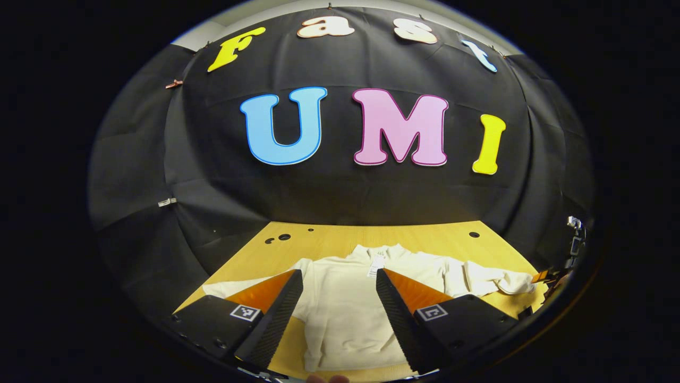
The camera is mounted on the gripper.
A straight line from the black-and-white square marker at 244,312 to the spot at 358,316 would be 0.317m long.
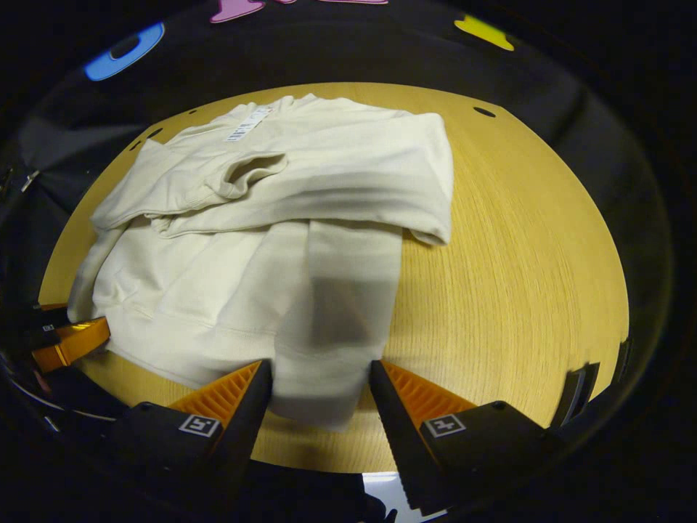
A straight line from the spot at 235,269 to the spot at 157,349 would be 0.102m long.
